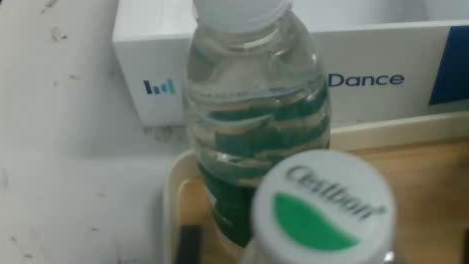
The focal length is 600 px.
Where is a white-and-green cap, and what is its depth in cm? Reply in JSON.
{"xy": [323, 204], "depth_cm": 15.7}
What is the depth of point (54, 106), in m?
0.42
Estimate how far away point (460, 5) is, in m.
0.34
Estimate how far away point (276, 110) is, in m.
0.22
